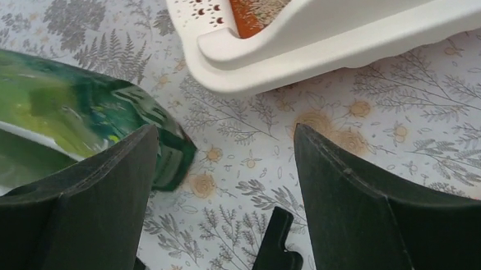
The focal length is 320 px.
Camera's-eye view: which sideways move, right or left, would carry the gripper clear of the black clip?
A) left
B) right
A) left
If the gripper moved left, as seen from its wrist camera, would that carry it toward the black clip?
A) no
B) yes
A) no
